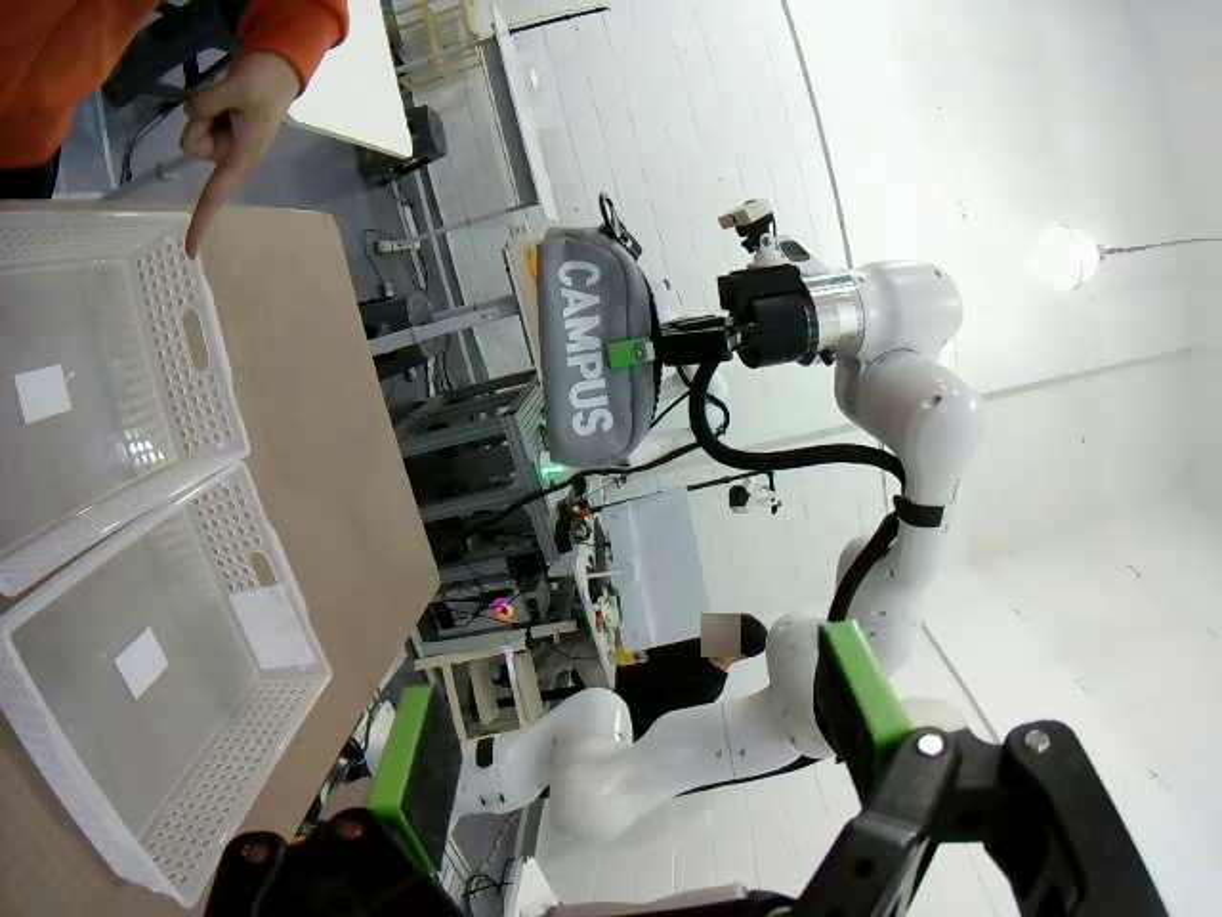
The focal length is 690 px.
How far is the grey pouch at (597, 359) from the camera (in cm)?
59.4
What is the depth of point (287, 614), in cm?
55.7
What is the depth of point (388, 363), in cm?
265.0
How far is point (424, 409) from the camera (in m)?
2.88
